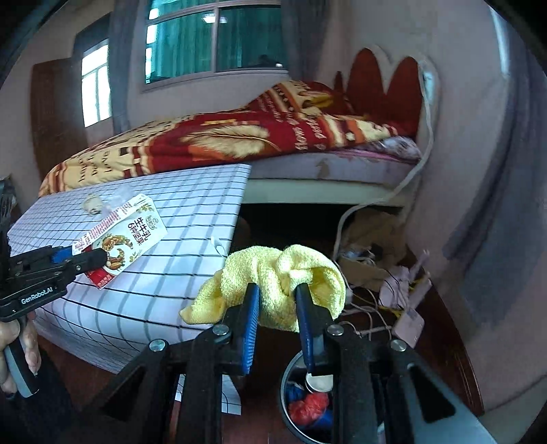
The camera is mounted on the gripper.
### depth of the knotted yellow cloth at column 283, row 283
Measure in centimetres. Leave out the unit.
12.1

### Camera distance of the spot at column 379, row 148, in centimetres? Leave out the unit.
66.0

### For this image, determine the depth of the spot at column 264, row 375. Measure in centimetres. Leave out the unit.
51.7

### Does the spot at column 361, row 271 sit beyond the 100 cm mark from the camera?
No.

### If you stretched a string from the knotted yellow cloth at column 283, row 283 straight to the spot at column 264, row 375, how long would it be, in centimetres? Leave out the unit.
55.4

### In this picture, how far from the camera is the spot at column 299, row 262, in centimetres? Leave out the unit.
12.5

